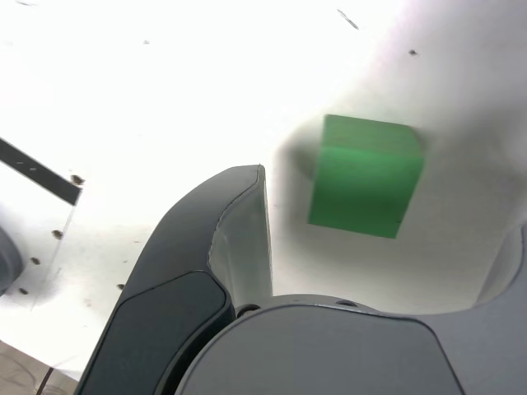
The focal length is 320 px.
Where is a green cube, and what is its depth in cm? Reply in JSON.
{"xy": [370, 160], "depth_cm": 12.8}
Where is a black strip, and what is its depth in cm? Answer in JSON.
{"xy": [11, 156], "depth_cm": 21.8}
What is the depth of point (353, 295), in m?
0.220
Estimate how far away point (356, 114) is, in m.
0.156
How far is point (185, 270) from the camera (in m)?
0.076
